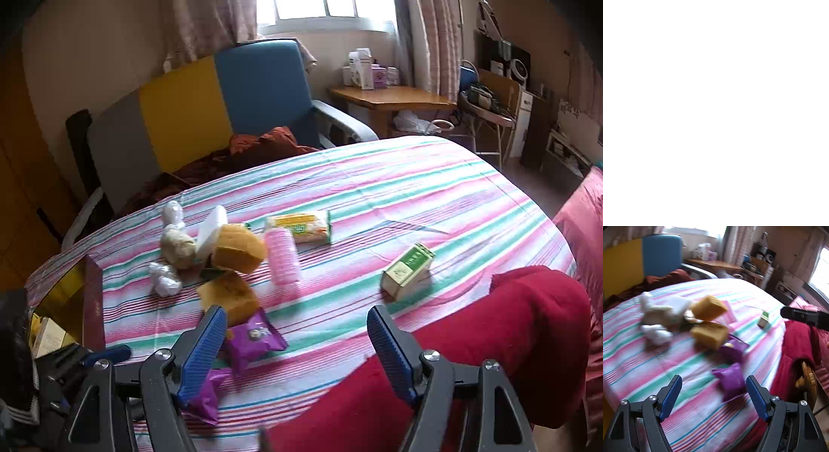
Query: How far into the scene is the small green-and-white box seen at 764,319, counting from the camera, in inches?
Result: 12.5
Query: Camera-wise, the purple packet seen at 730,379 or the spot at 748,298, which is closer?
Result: purple packet seen at 730,379
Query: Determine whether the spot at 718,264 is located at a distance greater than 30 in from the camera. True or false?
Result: true
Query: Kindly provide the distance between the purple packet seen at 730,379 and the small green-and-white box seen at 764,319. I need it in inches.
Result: 9.5
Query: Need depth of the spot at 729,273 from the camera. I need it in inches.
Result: 43.6
